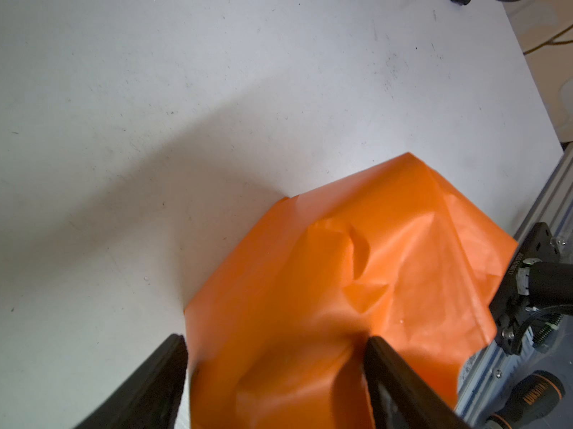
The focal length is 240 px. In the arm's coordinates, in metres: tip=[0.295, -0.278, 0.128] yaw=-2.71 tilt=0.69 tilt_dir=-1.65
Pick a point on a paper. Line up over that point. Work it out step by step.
Paper: at (360, 279)
Going straight down, the gripper lands at: (275, 349)
Error right in the picture ≈ 0.026 m
Error up in the picture ≈ 0.026 m
Picture right, in the arm's axes = (cos(yaw), sin(yaw)) = (cos(-2.71), sin(-2.71)) = (-0.908, -0.418)
Picture up, in the arm's axes = (-sin(yaw), cos(yaw)) = (0.418, -0.908)
Move = error right * picture right + error up * picture up = 0.026 * (-0.908, -0.418) + 0.026 * (0.418, -0.908) = (-0.013, -0.034) m
New position = tip + move = (0.295, -0.278) + (-0.013, -0.034) = (0.282, -0.312) m
Distance to move = sqrt((-0.013)^2 + (-0.034)^2) = 0.036 m
Lined up before moving (within 0.02 m)? 0.036 >= 0.02, so no
